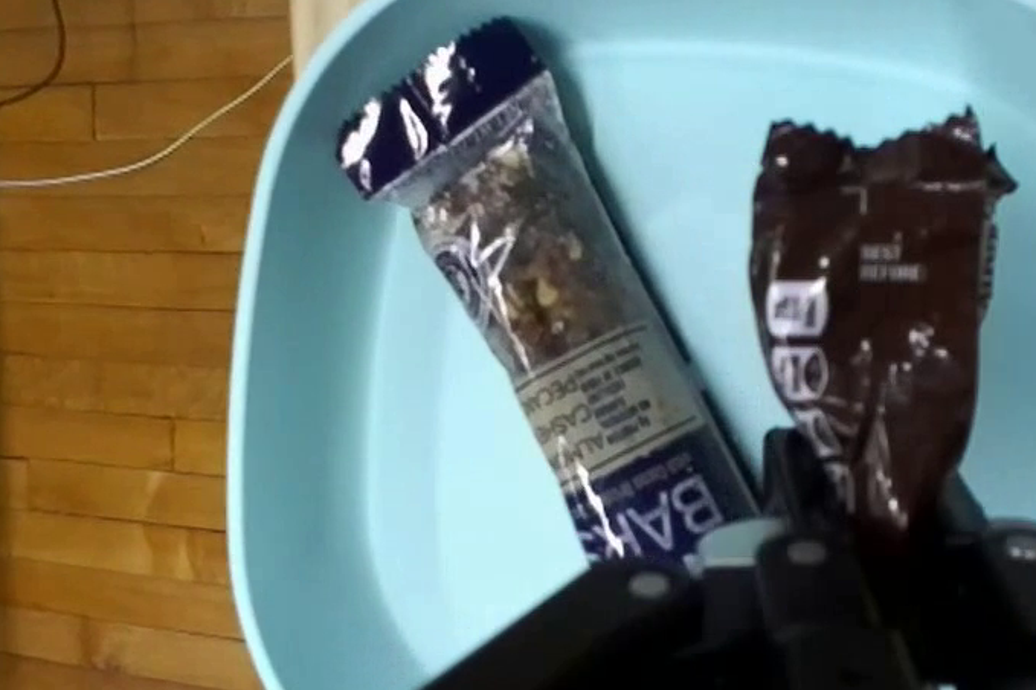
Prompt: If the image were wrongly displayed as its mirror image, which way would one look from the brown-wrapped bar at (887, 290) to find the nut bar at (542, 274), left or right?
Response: Right.

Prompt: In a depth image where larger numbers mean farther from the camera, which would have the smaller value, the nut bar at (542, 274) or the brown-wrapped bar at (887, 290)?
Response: The brown-wrapped bar.

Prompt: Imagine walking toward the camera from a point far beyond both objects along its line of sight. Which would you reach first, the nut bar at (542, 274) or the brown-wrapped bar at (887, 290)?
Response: The nut bar.

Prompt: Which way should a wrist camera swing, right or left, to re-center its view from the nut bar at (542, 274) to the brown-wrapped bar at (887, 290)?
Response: Right.

